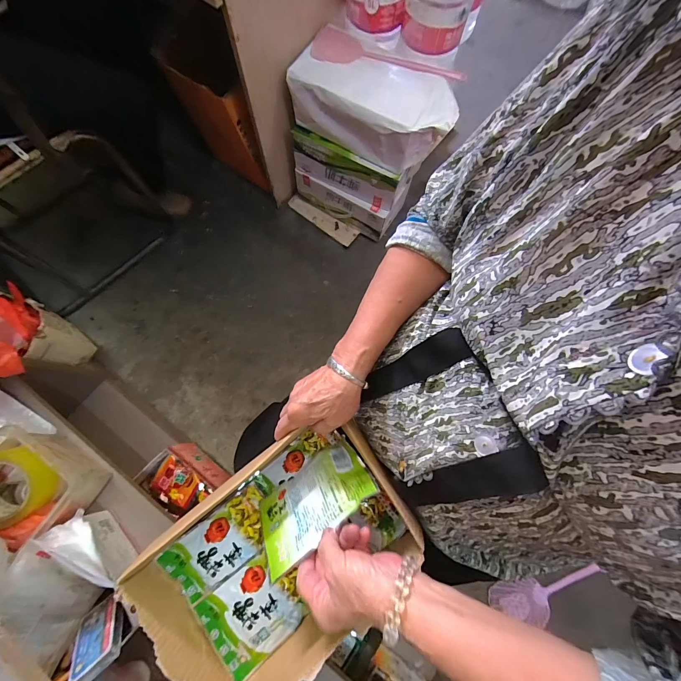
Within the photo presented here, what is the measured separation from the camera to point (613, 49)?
0.548ft

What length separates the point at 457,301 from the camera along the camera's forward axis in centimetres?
27.7

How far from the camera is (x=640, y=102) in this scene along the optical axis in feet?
0.552

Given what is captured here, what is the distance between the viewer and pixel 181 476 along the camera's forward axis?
750 mm

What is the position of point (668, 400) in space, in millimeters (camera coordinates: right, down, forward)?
(169, 31, 166)

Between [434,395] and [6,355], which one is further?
[6,355]

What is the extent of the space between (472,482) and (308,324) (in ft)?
2.867

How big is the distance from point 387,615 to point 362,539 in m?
0.076

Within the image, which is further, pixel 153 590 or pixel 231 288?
pixel 231 288

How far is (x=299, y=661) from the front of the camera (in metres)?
0.352

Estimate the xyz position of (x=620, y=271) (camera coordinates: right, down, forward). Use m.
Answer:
(0.153, -0.038, 0.177)

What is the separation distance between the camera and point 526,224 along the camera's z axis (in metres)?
0.226

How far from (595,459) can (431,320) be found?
175 mm

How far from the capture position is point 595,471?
0.202 meters

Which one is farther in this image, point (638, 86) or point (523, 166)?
point (523, 166)

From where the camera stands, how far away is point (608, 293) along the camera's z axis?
0.180 m

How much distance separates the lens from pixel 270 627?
400 millimetres

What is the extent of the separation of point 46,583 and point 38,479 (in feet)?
0.465

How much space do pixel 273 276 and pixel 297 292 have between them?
114 millimetres

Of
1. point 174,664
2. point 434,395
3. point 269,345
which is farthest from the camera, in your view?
point 269,345

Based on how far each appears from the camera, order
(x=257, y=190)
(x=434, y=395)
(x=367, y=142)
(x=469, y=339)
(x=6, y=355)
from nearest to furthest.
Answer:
(x=469, y=339)
(x=434, y=395)
(x=6, y=355)
(x=367, y=142)
(x=257, y=190)

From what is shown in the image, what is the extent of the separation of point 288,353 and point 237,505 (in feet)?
2.166

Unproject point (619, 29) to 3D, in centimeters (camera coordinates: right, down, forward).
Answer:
(14.3, -15.9, 16.5)
